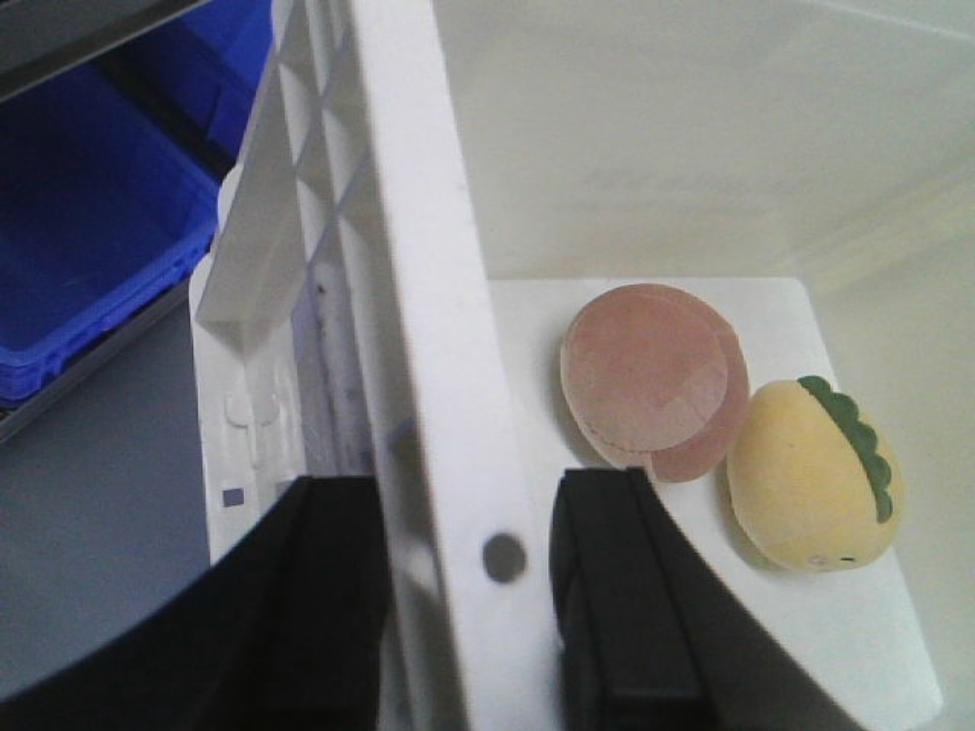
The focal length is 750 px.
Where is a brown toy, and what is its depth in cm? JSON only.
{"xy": [648, 373], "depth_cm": 32.1}
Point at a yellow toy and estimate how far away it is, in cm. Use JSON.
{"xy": [808, 480], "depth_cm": 33.5}
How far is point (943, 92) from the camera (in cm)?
28.6
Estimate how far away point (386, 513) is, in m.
0.098
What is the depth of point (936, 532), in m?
0.377
